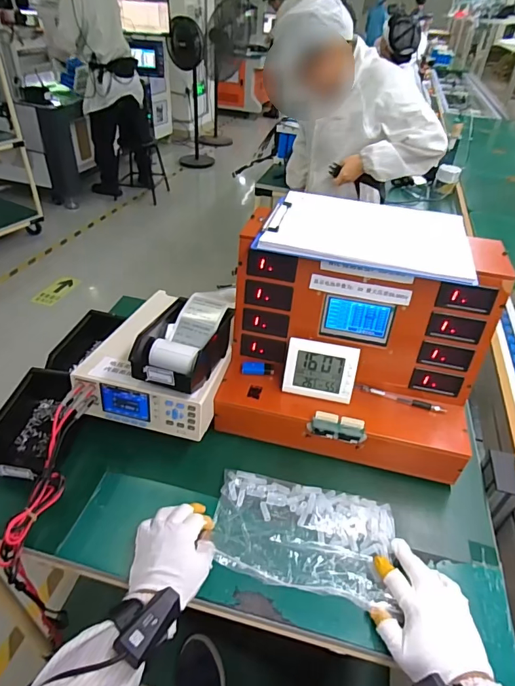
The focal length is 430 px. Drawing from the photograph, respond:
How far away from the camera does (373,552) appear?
0.581 metres

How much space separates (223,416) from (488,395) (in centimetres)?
55.1

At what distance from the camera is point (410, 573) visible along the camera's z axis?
0.539 m

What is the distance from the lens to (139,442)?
0.713 metres

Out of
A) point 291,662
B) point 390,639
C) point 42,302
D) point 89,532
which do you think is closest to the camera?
point 390,639

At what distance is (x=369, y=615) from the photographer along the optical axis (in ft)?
1.742

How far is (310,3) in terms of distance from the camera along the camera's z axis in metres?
1.185

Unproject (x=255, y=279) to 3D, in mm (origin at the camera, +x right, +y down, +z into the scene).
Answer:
(-4, -103, 690)

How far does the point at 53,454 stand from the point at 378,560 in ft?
1.548

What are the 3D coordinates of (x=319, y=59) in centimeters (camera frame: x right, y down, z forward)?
(18.1, -82.9, 124.3)

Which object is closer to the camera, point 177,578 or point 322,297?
point 177,578

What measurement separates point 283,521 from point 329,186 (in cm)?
109.4

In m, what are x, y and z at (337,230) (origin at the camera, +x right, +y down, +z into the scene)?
(0.126, -0.178, 0.673)

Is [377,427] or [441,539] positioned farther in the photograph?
[377,427]

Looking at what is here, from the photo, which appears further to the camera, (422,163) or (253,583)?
(422,163)

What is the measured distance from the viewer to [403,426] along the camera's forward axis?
69.8cm

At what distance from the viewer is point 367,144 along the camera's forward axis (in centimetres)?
128.3

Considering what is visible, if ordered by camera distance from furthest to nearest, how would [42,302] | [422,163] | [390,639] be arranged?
[42,302], [422,163], [390,639]

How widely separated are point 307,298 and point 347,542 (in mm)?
364

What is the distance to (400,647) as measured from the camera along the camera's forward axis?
0.485 metres

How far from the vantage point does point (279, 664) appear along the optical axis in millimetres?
1040

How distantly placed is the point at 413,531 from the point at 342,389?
9.20 inches

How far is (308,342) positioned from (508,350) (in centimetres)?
55.0
